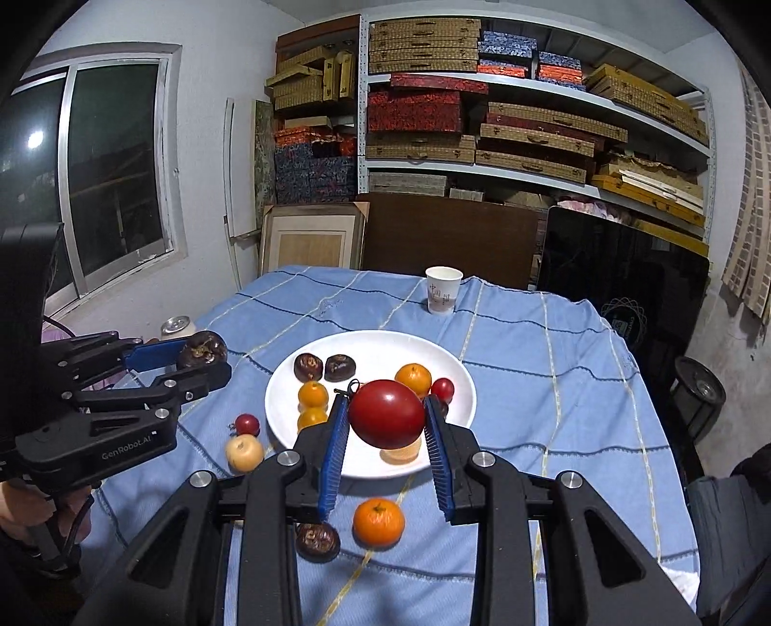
By true physical size, the smaller of the paper cup located at (x=443, y=281) and the orange located at (x=378, y=520) is the orange.
Pushing the red tomato located at (x=386, y=413) to the orange located at (x=378, y=520) moves it, in depth from the camera, farther
the red tomato located at (x=386, y=413) is the destination; in depth from the camera, the white plate located at (x=378, y=353) goes closer
toward the paper cup located at (x=443, y=281), the camera-relative depth direction for the orange located at (x=378, y=520): farther
